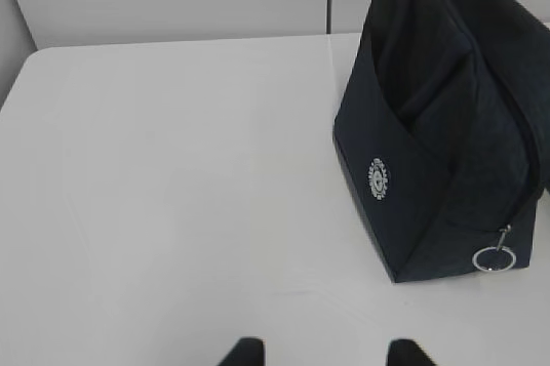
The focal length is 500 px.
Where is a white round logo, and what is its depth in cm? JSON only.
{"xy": [379, 178], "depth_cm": 37.9}
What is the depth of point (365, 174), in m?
0.401
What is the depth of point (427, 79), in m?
0.327
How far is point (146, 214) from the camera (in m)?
0.414
